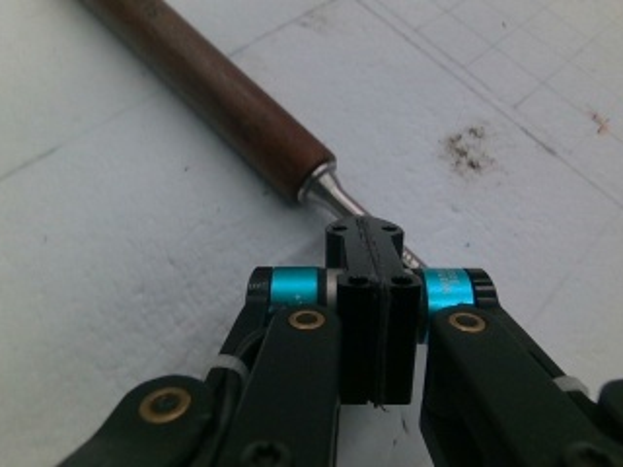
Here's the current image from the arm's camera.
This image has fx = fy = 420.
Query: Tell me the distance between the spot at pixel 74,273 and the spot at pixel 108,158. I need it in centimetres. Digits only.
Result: 3
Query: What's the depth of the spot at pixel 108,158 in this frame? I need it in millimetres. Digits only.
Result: 119
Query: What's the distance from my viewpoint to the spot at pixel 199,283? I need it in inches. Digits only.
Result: 4
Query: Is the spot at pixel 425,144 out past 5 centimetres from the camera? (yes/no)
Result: Yes
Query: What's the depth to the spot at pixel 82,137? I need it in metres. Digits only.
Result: 0.12
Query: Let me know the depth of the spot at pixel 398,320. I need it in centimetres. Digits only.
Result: 7
